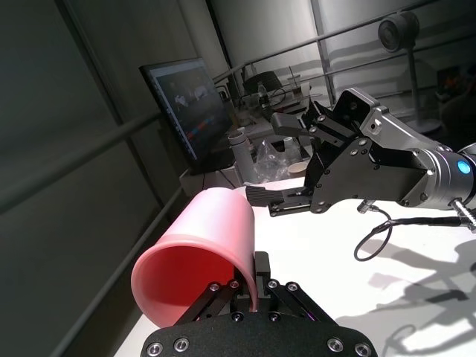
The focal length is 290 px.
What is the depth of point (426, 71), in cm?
273.0
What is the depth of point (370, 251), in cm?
44.3
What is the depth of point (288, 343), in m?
0.097
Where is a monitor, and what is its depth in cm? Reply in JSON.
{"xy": [184, 91], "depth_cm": 112.7}
